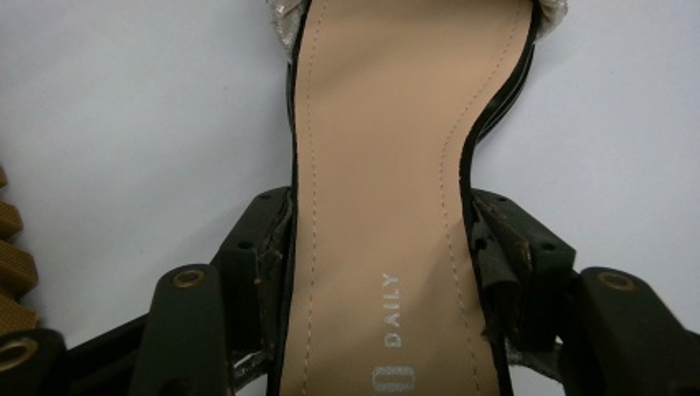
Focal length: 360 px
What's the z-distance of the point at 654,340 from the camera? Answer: Approximately 5.2 cm.
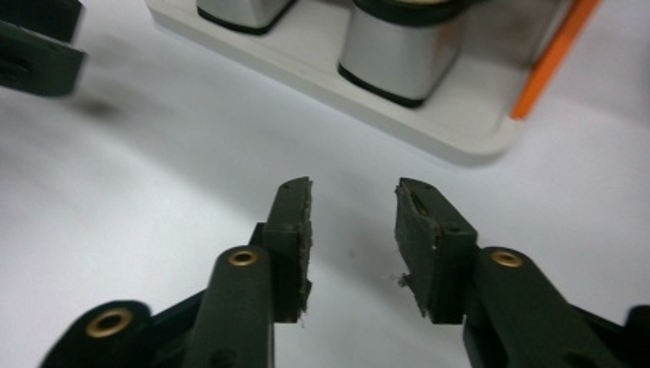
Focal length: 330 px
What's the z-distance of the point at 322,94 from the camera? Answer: Approximately 17.6 cm.
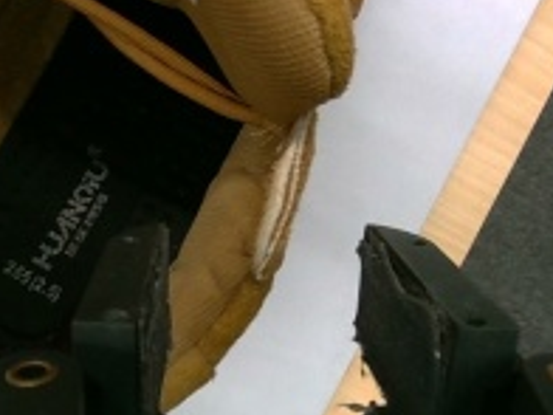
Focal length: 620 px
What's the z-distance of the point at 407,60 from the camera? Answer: Approximately 28.4 cm.
